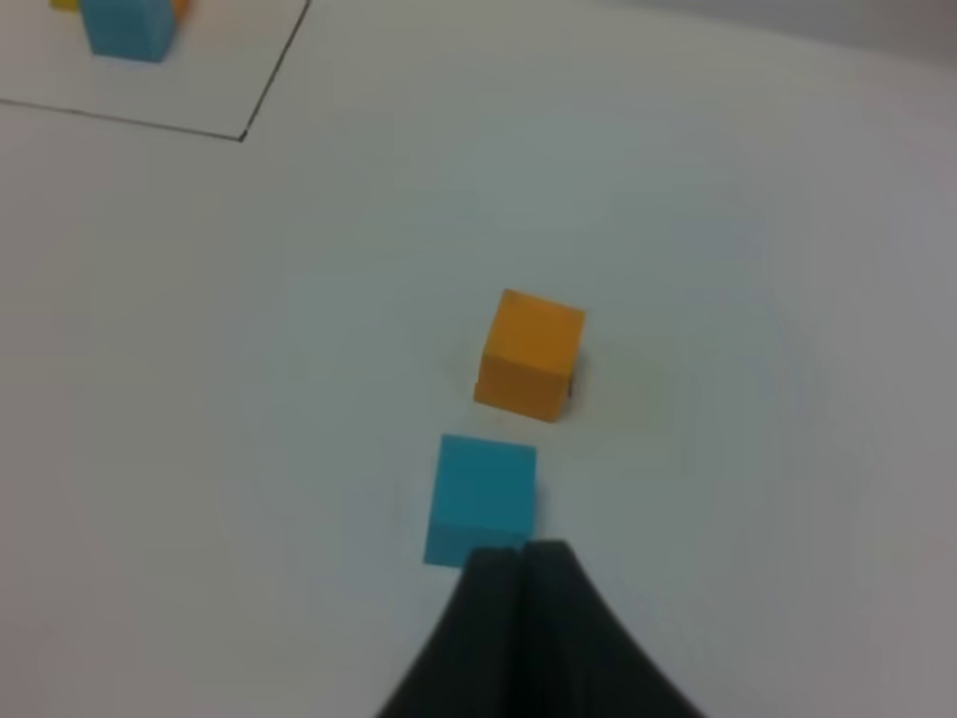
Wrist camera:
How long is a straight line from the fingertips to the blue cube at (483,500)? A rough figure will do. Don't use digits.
twenty-four centimetres
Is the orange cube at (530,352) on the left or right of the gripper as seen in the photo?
right
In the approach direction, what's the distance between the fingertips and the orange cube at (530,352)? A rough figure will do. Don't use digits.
twenty-seven centimetres
